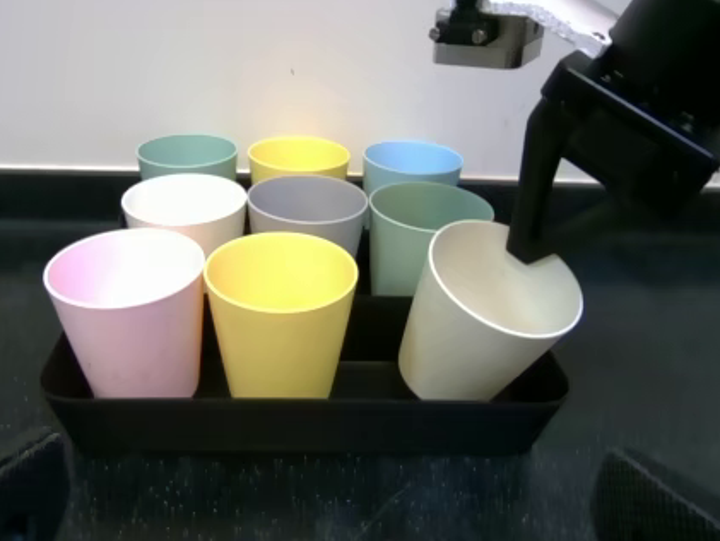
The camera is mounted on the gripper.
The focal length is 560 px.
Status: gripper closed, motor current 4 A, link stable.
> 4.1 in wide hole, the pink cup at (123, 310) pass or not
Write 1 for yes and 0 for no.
1
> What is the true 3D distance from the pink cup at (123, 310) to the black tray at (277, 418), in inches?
3
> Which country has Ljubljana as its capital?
Ljubljana is the capital of Slovenia.
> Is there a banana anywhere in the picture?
No, there is no banana in view.
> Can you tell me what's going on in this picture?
Pastel-coloured cups stand in rows in a black tray, while a black gripper holds a tilted cream one at the front right.
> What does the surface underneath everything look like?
A dark, speckled surface.
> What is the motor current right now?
The motor current is 4 A.
